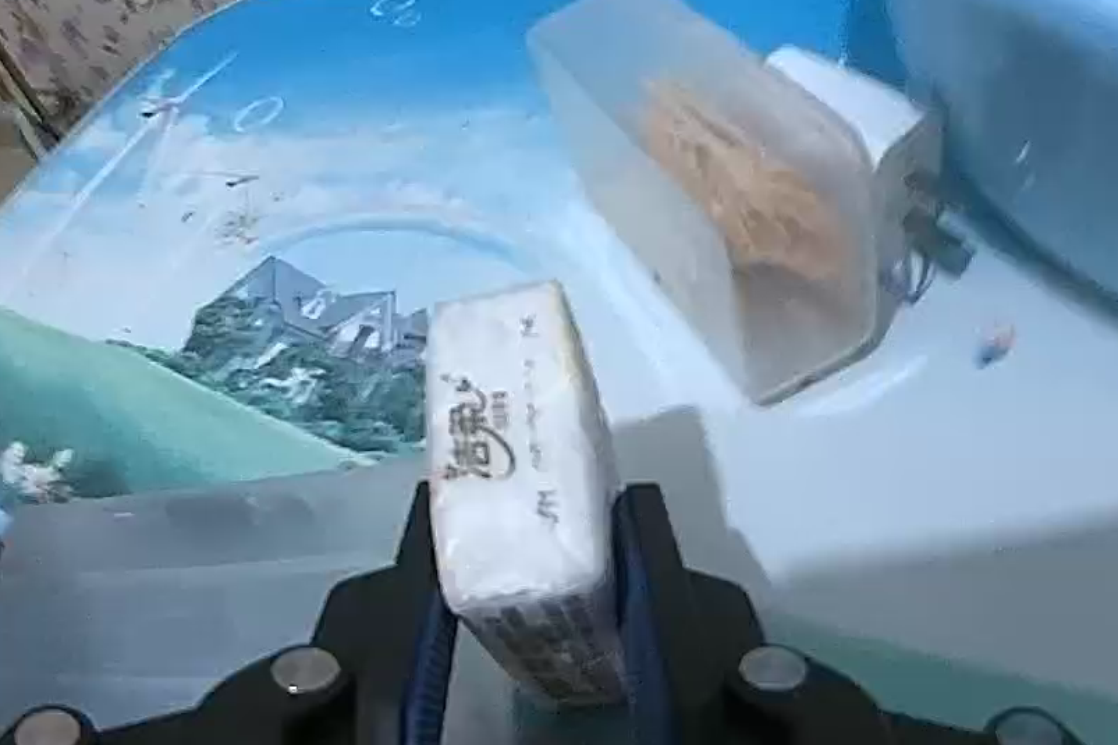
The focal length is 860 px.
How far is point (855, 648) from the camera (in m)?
0.133
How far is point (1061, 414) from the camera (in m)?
0.151
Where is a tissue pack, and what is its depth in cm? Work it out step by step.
Pixel: (522, 460)
Opposite edges: (430, 503), (611, 490)
Span in pixels = sqrt((611 - 430)^2 + (503 - 490)^2) = 181 px
Physical span: about 2.1 cm
Distance from the camera = focal length * physical span / span in pixels = 860 * 2.1 / 181 = 10.0 cm
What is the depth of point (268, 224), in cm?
26.0
